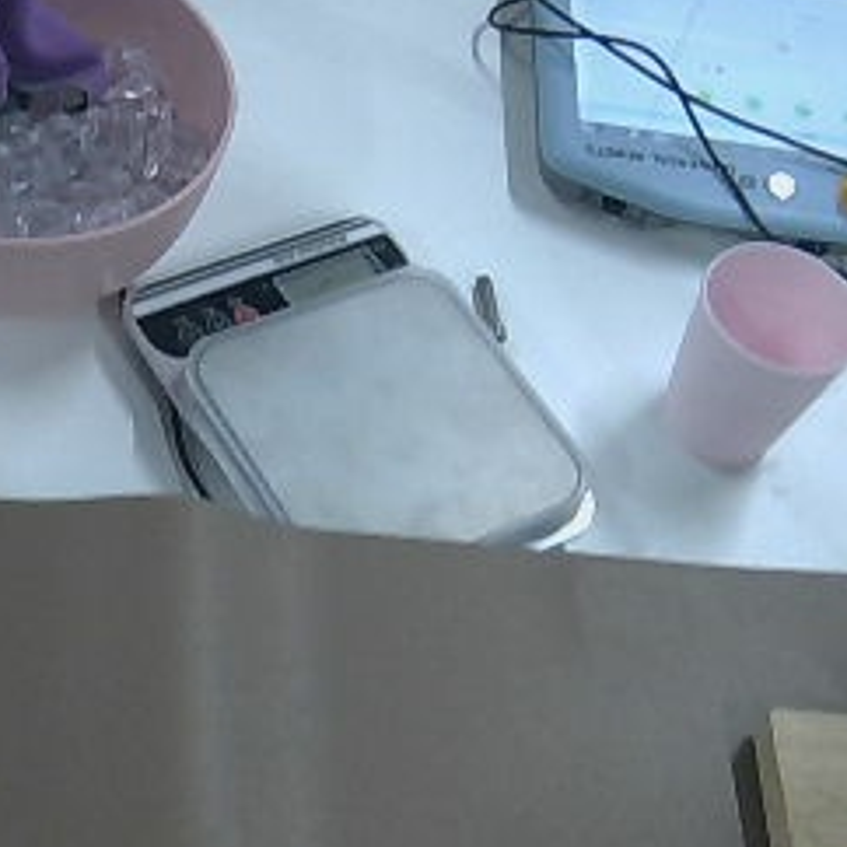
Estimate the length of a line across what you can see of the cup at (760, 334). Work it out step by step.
Physical size ≈ 9.9 cm
Opposite edges: (673, 427), (825, 266)
Size in pixels = √((825 - 673)² + (427 - 266)²) = 221 px
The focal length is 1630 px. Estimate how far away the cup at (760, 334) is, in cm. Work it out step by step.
Depth = focal length · physical size / size in pixels = 1630 · 9.9 / 221 = 73.0 cm
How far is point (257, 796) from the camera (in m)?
0.536
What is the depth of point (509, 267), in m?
0.832
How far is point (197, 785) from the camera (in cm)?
53.4
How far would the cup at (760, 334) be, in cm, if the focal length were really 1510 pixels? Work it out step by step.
Depth = focal length · physical size / size in pixels = 1510 · 9.9 / 221 = 67.6 cm
